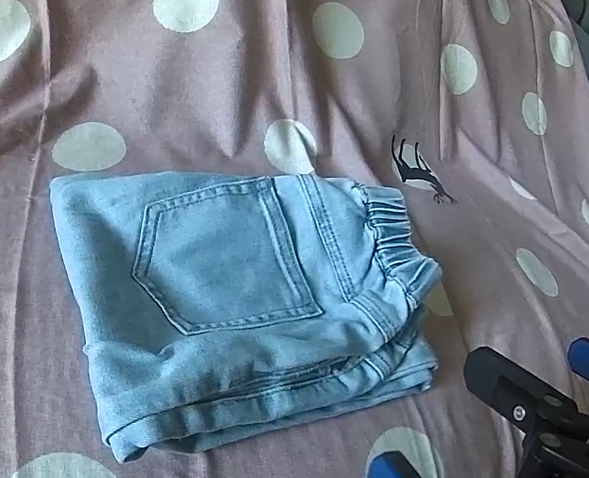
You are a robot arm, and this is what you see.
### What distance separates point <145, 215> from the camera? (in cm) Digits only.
28.2

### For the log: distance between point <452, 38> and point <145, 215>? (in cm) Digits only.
50.8

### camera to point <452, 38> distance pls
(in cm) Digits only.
57.3

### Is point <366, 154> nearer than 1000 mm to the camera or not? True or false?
true

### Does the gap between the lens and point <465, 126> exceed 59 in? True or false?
false

